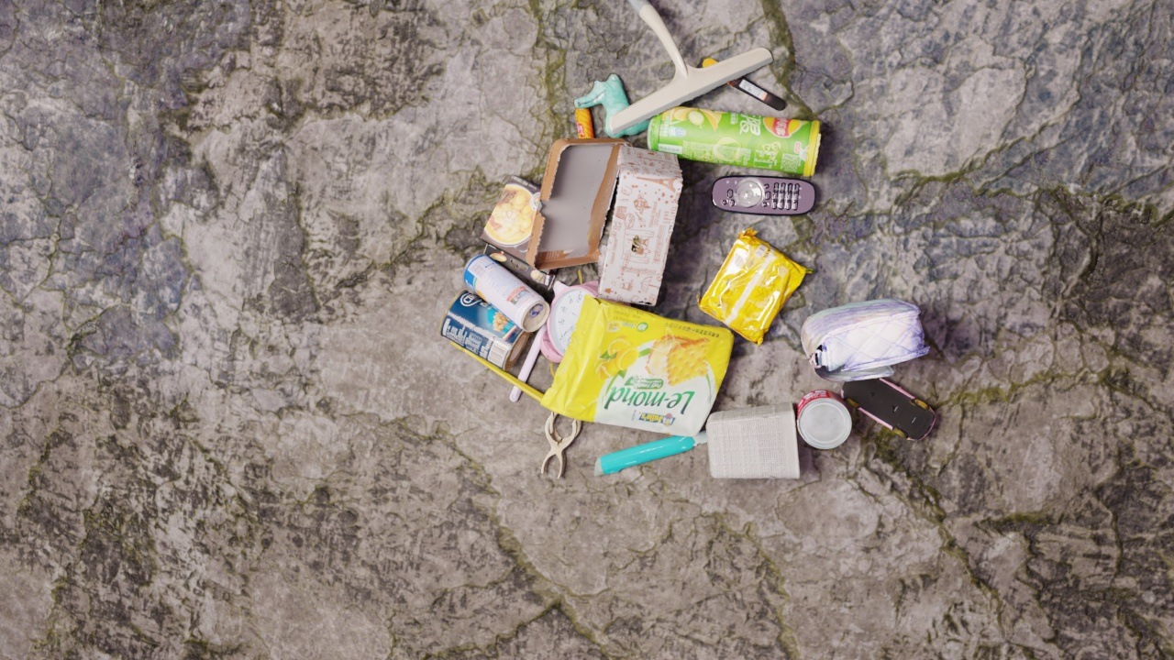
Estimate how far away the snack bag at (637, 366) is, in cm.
109.7
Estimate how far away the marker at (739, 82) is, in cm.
112.2
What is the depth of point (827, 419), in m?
1.060
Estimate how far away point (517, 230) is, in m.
1.159
